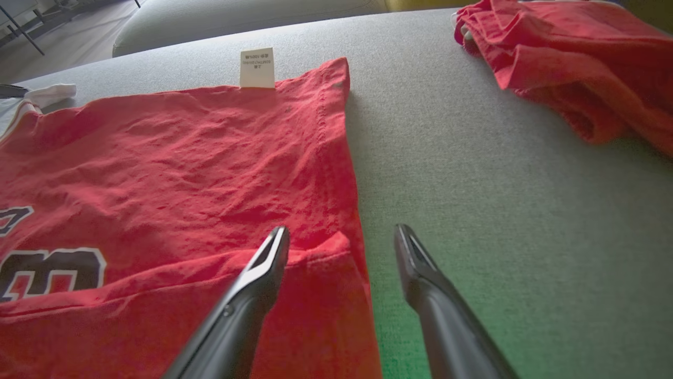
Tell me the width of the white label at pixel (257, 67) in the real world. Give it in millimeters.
roughly 27 millimeters

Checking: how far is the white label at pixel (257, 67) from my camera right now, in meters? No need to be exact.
roughly 0.20 meters

